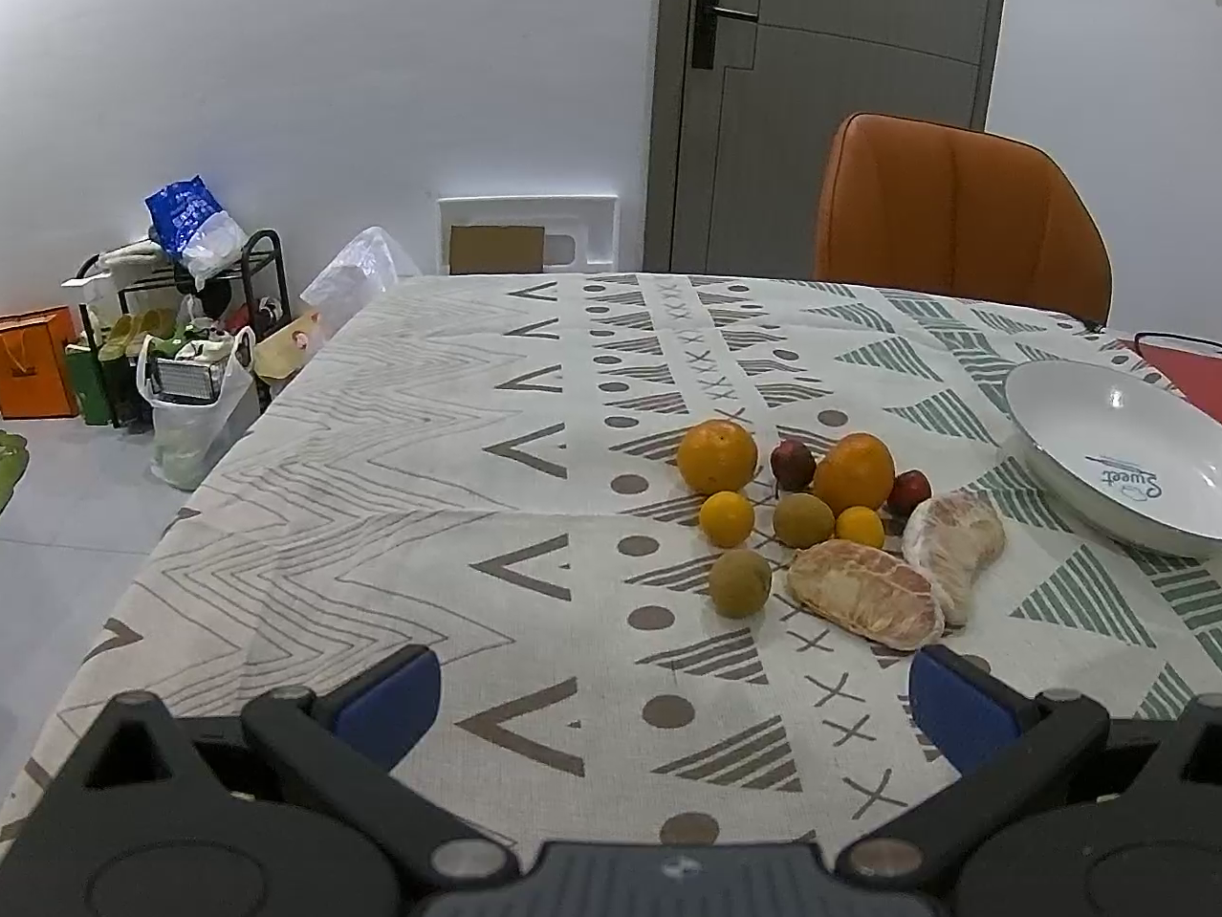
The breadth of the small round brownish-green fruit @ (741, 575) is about 2.5 cm.
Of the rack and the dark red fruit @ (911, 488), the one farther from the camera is the rack.
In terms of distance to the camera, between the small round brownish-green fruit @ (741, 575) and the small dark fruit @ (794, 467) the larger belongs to the small dark fruit.
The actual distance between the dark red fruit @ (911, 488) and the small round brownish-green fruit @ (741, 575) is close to 11.7 cm.
